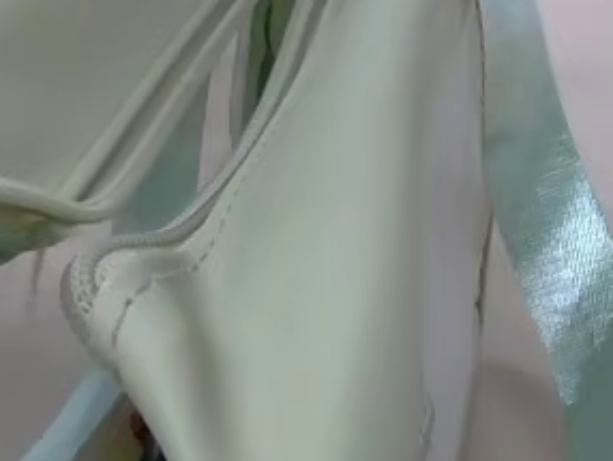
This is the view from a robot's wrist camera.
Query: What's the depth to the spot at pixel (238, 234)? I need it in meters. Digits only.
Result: 0.094
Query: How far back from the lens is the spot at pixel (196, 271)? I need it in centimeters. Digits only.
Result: 8.9
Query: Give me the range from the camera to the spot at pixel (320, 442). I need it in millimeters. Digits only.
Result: 68
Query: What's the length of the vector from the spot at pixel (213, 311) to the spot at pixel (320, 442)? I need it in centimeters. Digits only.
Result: 2.0
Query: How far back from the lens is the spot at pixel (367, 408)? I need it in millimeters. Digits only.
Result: 70
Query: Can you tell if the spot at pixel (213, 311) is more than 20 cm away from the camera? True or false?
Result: false
